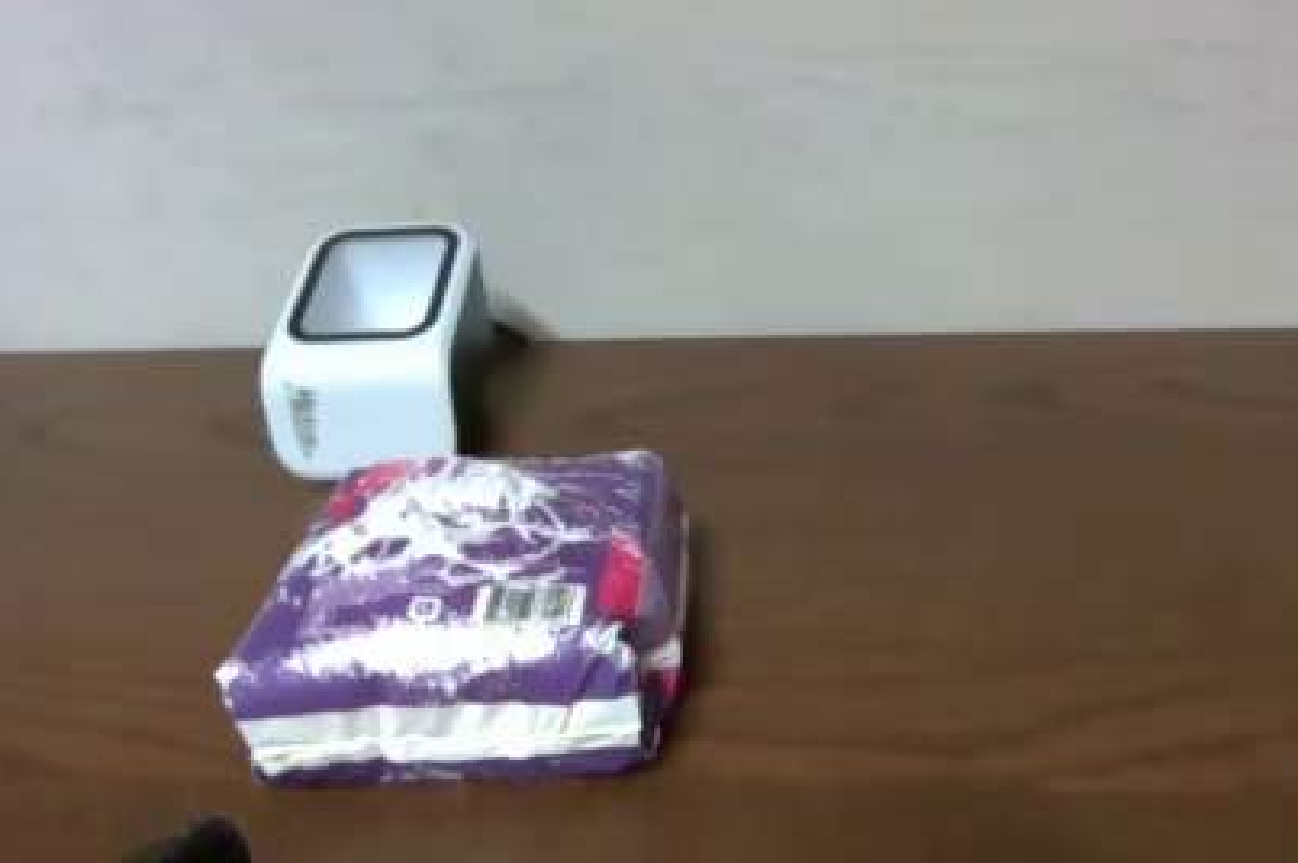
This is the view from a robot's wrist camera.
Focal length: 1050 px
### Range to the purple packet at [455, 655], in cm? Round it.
30 cm

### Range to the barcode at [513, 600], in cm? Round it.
31 cm

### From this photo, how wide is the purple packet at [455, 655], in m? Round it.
0.13 m

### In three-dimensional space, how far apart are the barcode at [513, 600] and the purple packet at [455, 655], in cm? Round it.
2 cm

